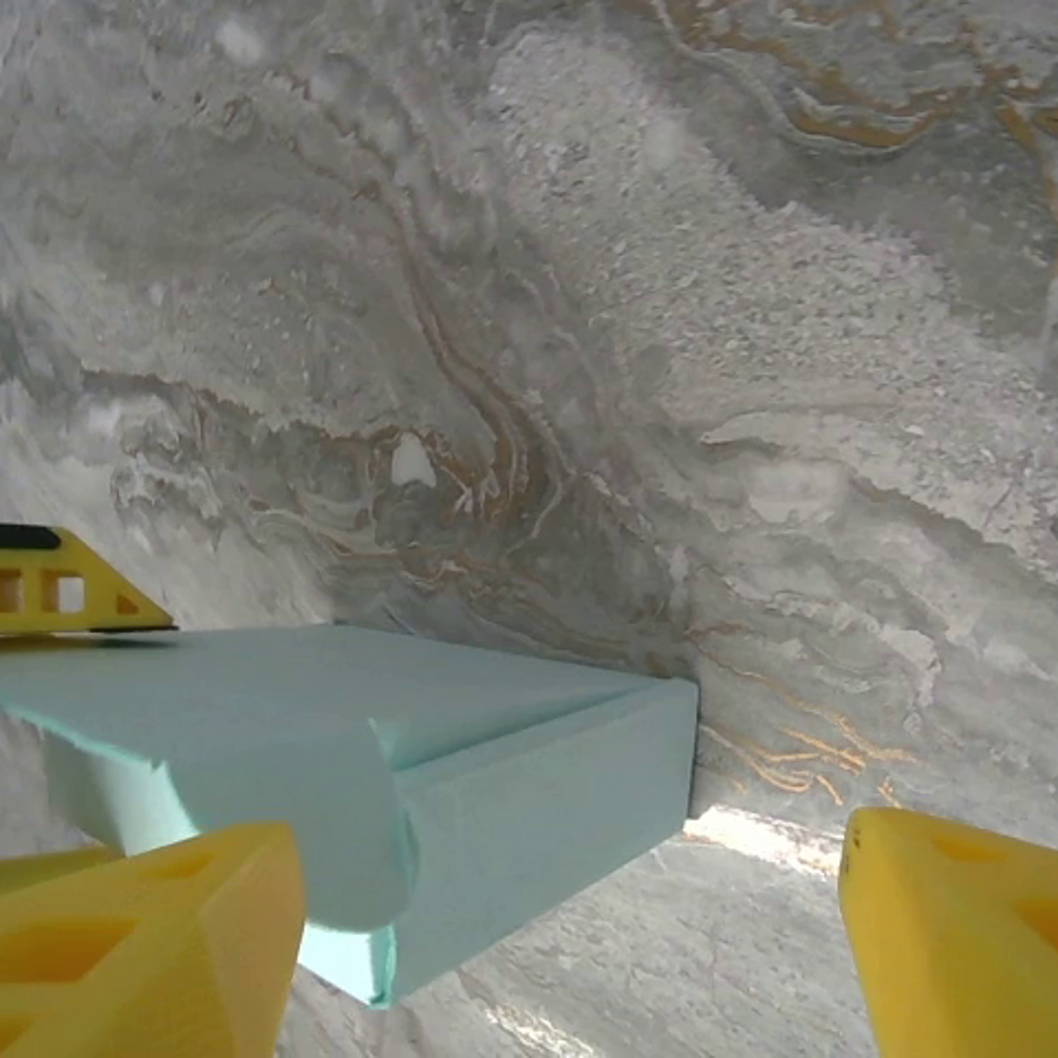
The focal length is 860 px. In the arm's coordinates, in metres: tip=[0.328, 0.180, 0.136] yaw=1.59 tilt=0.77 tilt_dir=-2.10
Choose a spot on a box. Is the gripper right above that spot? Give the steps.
Box: pixel (516, 759)
Going straight down, the gripper lands at: (926, 654)
Gap right in the image ≈ -0.052 m
Gap up in the image ≈ -0.013 m
Image right, in the arm's axes = (cos(yaw), sin(yaw)) = (cos(1.59), sin(1.59)) = (-0.019, 1.000)
Image up, in the arm's axes = (-sin(yaw), cos(yaw)) = (-1.000, -0.019)
Move = gap right × image right + gap up × image up = -0.052 × (-0.019, 1.000) + (-0.013) × (-1.000, -0.019) = (0.014, -0.052) m
Goal = tip + move = (0.328, 0.180) + (0.014, -0.052) = (0.342, 0.128) m
Length of the move = √(0.014² + (-0.052)²) = 0.054 m
Lined up (within 0.02 m)? 0.054 ≥ 0.02, so no
